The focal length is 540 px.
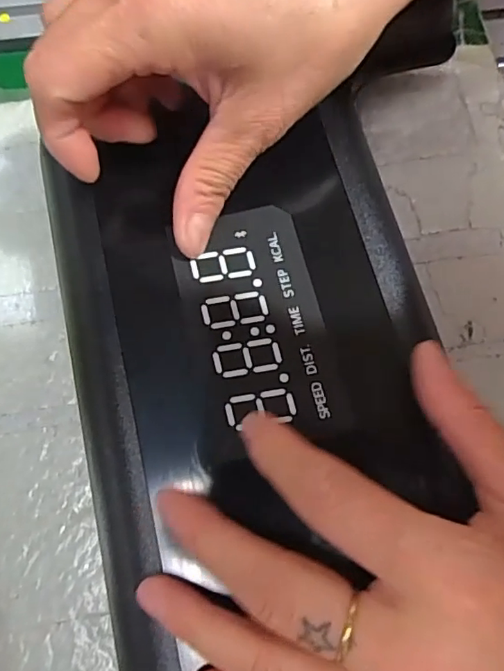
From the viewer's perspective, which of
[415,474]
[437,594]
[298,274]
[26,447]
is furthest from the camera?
[26,447]

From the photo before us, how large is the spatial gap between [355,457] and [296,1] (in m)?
0.147

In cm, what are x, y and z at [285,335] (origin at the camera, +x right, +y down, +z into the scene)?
(1.2, 0.0, 19.8)

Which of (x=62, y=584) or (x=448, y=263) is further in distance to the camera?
(x=448, y=263)

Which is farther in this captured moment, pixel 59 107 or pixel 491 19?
pixel 491 19

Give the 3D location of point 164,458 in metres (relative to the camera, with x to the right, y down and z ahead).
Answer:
(-0.029, 0.041, 0.181)

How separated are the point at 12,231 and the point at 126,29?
5.37 inches

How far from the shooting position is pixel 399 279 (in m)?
0.208

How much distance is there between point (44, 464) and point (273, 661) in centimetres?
13.6

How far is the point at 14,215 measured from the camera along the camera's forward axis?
0.864 ft

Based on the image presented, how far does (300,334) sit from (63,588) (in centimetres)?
14.0

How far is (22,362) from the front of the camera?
245mm

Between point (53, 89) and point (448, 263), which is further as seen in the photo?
point (448, 263)

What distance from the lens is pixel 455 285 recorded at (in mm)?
250

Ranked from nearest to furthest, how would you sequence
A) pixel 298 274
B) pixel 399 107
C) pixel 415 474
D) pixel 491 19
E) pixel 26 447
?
pixel 415 474
pixel 298 274
pixel 26 447
pixel 399 107
pixel 491 19

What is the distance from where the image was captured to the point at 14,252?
0.259 meters

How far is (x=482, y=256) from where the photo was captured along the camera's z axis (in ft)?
0.834

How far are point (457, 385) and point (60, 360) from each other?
0.170m

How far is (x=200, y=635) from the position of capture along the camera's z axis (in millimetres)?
150

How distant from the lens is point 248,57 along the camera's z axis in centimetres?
17.0

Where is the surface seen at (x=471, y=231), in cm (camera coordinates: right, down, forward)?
(10.4, -5.0, 25.7)

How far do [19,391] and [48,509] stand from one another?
54 mm

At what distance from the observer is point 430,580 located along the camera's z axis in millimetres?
128
